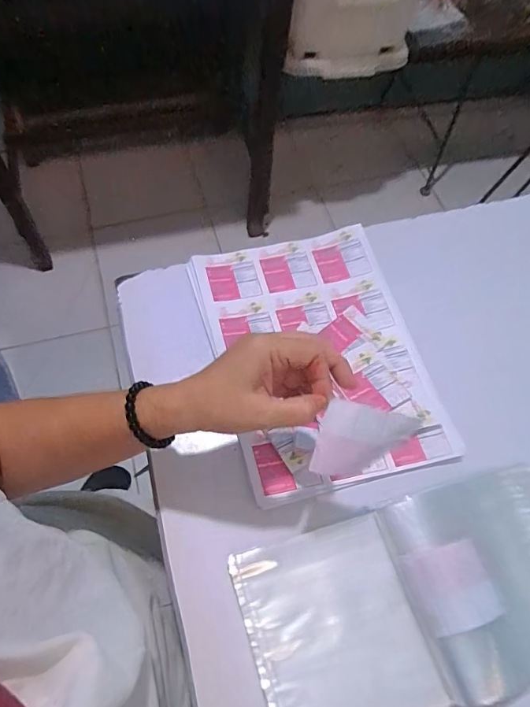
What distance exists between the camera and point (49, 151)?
150.1 cm

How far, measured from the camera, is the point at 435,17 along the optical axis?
1.392 m

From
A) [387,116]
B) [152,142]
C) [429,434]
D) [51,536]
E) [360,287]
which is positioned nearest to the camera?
[51,536]

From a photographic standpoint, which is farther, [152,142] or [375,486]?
[152,142]

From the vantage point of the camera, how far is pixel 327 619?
374 millimetres

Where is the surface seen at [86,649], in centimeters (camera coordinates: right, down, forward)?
(-10.1, 16.9, 23.5)

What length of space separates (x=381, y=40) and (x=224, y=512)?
1269 millimetres

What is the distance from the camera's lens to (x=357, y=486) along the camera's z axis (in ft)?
1.443

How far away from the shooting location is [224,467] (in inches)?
16.89

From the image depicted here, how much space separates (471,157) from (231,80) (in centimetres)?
102.2

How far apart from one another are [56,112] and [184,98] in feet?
1.371

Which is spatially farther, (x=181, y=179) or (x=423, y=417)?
(x=181, y=179)

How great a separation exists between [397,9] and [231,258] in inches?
38.05

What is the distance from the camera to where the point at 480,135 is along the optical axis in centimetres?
180.5

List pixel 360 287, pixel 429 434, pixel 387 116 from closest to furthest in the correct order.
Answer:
pixel 429 434
pixel 360 287
pixel 387 116

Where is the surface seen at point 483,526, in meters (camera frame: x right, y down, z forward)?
(0.191, 0.156, 0.416)

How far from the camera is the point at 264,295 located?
1.741ft

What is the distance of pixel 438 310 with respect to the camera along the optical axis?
0.580 meters

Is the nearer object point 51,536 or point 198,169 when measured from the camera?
point 51,536

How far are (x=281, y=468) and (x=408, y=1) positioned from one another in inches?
46.96

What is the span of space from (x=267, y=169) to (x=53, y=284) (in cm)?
81.7

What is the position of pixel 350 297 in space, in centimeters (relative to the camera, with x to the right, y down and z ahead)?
(9.4, -6.0, 53.9)

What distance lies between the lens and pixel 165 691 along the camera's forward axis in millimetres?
377
